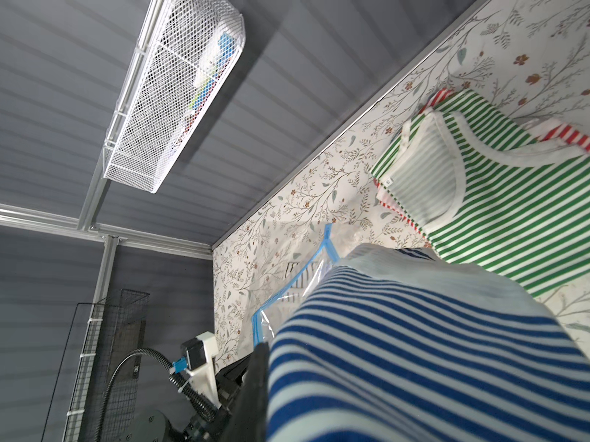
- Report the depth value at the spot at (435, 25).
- ~52.0 cm.
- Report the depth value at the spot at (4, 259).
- ~62.1 cm.
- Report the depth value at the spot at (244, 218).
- ~92.7 cm.
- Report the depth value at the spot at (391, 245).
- ~49.8 cm.
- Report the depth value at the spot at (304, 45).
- ~49.2 cm.
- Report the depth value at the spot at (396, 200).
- ~45.4 cm.
